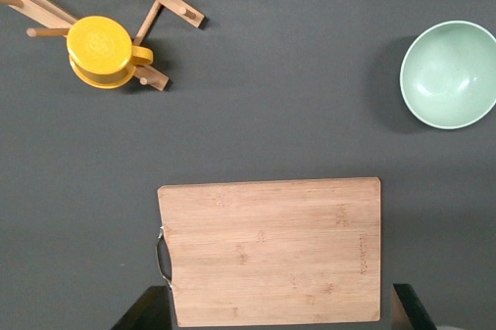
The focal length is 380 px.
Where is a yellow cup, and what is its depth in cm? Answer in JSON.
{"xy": [103, 56], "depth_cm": 42.9}
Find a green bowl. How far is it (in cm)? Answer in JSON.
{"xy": [452, 78], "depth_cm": 52.0}
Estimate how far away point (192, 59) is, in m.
0.531
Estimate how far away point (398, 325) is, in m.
0.139
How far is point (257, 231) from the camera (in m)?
0.576
